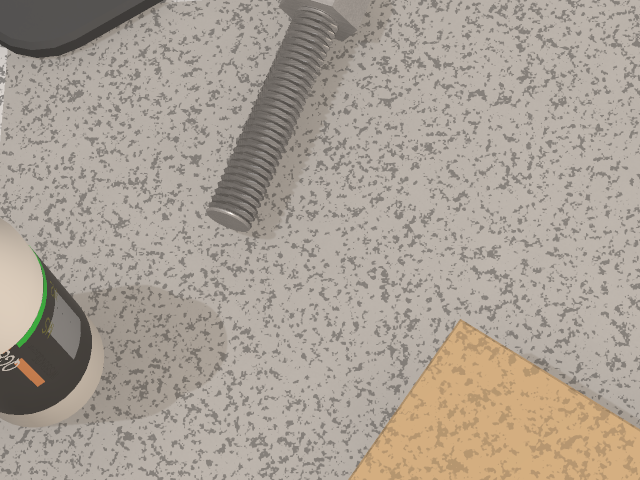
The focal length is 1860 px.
What's the distance to the point at (403, 435) from the camera position, in inches? Number only. 21.1
Range to the point at (510, 399), in inches? Number only. 21.0
Estimate the distance between the camera and the point at (202, 444). Give it in inches. Number only. 23.0
How far into the scene is the bolt at (280, 105), counting from the camera, in inches? Number only. 23.7
More than 10 in between the camera and the point at (43, 113)? Return a boolean. True
